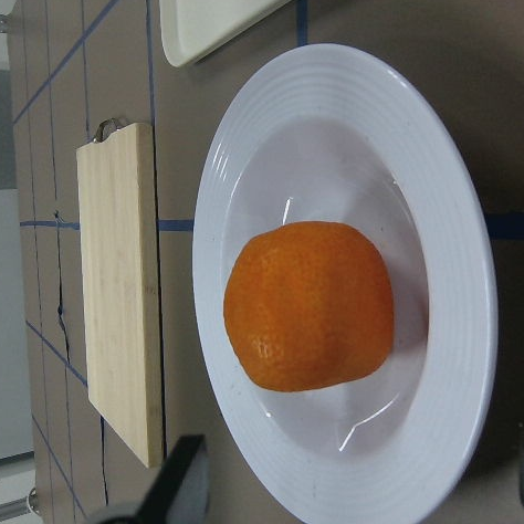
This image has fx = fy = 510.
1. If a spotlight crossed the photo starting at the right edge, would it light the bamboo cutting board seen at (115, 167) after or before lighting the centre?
after
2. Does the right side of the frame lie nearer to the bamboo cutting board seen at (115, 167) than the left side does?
no
